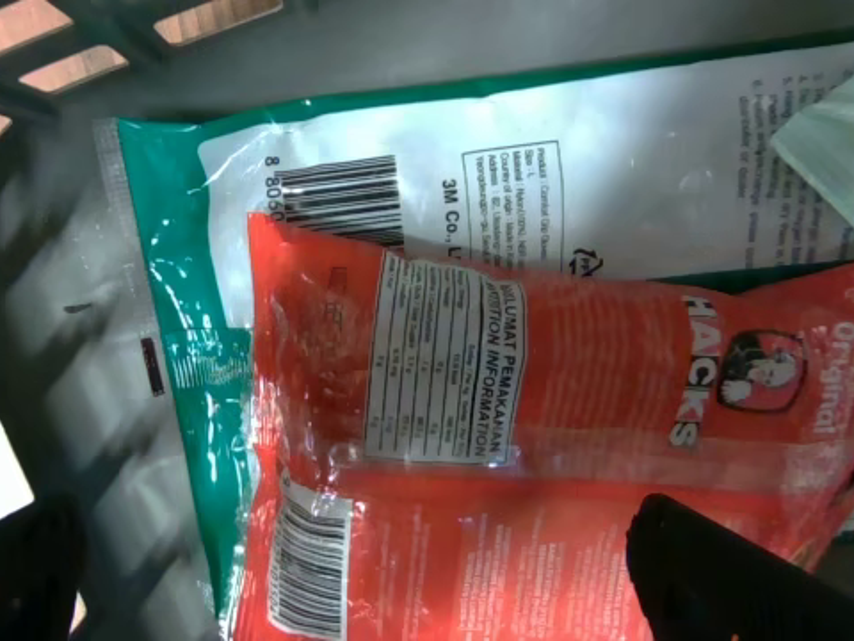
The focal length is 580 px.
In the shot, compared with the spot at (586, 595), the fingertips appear higher.
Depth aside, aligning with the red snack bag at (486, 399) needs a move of 0.028 metres right and 0.007 metres up.
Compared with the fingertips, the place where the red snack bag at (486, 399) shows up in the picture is higher.
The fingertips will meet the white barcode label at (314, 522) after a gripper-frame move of 0.007 metres left, 0.023 metres down and 0.024 metres forward.
